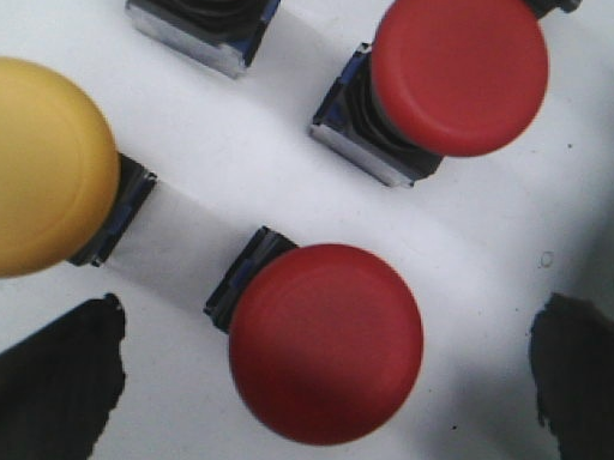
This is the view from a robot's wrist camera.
- Which one is farther, camera-wise: the surface at x=295, y=34 or the surface at x=238, y=347?
- The surface at x=295, y=34.
- Which of the surface at x=40, y=232 or the surface at x=325, y=145 is the shorter distance from the camera?
- The surface at x=40, y=232.
- What depth would a depth sensor at the camera report for the surface at x=360, y=344?
- 113mm.
- Under 80mm from the camera, the surface at x=91, y=109? (yes/no)
- No.
- What's the range from the camera to the surface at x=582, y=439?
- 88mm.
- Between the surface at x=582, y=439 and the surface at x=238, y=347, how far is it?
- 59mm.
